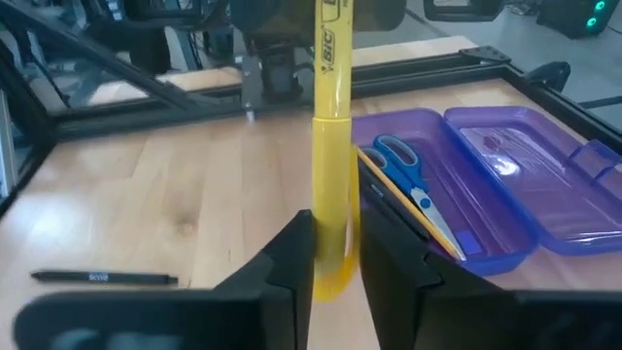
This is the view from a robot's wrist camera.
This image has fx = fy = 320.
To have my jaws aim straight at the shaft near (329,57), which way in my camera view: up or down? up
How far to the side of the end effector does the supply box near (467,195) lie? A rough figure will do. right: 156 mm
How far sideways must you move the gripper to be aligned with the shaft near (329,57)? A rough figure will do. left: 5 mm
How far ahead of the fingertips, along the approach axis, is the supply box near (467,195)? A rough figure will do. 210 mm
